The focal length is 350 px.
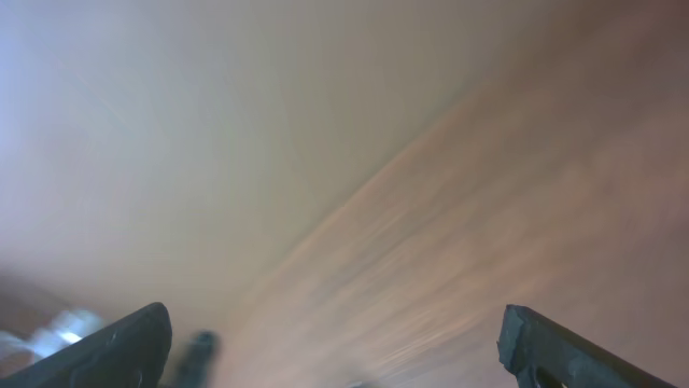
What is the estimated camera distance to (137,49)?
56.2 centimetres

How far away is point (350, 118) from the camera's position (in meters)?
0.604

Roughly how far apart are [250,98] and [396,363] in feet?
1.543

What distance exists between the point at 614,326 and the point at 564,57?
326 millimetres

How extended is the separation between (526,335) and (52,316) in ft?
3.836

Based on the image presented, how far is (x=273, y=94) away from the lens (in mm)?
591

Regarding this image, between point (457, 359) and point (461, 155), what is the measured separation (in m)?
0.261

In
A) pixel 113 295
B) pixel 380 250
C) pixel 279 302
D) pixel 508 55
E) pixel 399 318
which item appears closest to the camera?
pixel 399 318

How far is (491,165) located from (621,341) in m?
0.226

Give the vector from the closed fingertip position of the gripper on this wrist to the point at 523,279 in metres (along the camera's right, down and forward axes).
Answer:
(0.141, 0.032, 0.173)

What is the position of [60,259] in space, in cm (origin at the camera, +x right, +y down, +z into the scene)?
(-68.8, 16.3, 84.9)

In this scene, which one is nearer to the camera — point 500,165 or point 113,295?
point 500,165

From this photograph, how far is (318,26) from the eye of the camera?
52.9cm

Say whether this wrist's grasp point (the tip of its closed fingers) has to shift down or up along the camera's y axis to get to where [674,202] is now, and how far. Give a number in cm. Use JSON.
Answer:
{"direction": "up", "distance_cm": 2.9}

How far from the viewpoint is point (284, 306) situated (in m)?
0.610

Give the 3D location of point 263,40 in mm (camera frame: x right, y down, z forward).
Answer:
(-122, -238, 544)

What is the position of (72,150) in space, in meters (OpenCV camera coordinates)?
(-0.527, -0.084, 0.679)

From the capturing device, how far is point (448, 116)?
21.64 inches

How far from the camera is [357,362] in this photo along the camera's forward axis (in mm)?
362

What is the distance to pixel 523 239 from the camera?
29.1 centimetres

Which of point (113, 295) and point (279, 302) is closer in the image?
point (279, 302)

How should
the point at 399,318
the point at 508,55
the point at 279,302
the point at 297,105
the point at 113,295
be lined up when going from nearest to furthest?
1. the point at 399,318
2. the point at 508,55
3. the point at 297,105
4. the point at 279,302
5. the point at 113,295

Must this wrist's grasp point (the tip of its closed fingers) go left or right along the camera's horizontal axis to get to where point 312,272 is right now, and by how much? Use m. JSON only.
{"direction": "left", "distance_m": 0.048}

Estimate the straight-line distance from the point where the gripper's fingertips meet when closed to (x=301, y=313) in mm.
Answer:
472

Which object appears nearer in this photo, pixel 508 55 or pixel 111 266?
pixel 508 55

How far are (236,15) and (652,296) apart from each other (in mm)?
574

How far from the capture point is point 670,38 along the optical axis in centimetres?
29.9
